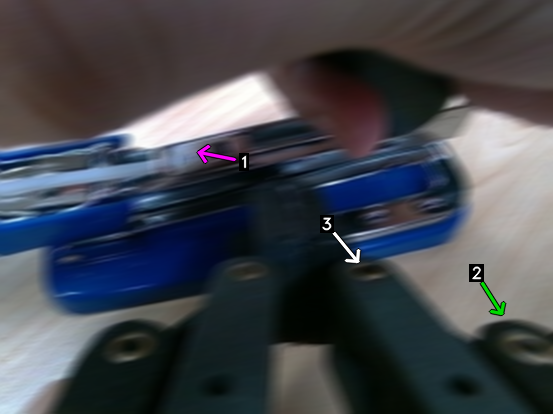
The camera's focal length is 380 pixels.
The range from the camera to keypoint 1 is 0.10 meters.
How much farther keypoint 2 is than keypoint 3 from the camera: 0.04 meters.
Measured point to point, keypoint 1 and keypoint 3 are 0.05 meters apart.
